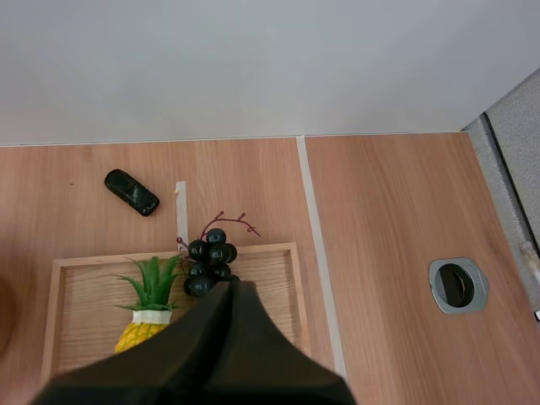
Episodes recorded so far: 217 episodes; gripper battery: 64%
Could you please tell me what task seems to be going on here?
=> Handling toy fruit at a tray
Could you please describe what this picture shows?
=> A dark gripper reaches over a wood-grain table holding a wooden tray with a toy pineapple and a bunch of dark artificial grapes, with a small black toy car nearby.
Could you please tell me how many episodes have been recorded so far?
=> So far, 217 episodes have been recorded.
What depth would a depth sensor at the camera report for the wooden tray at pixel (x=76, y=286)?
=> approximately 13.7 in
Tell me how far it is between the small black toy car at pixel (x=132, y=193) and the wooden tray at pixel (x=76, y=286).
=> approximately 4.6 in
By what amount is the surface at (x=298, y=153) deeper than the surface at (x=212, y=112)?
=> approximately 2.5 in
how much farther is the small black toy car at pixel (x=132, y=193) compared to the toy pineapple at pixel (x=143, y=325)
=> approximately 3.1 in
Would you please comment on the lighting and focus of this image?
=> Evenly lit and mostly sharp
